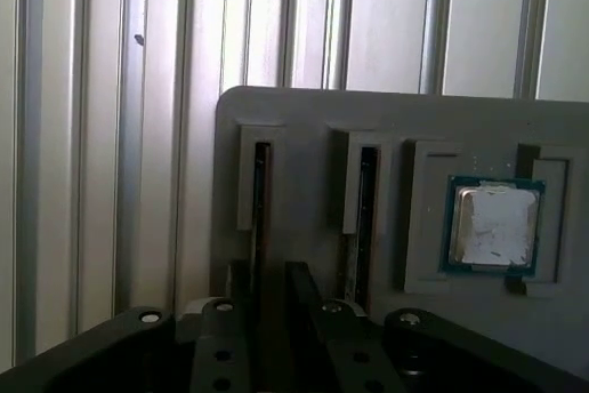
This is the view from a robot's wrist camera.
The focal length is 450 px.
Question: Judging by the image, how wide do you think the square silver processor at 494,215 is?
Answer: About 3.2 cm.

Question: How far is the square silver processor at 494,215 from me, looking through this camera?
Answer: About 16.5 cm.

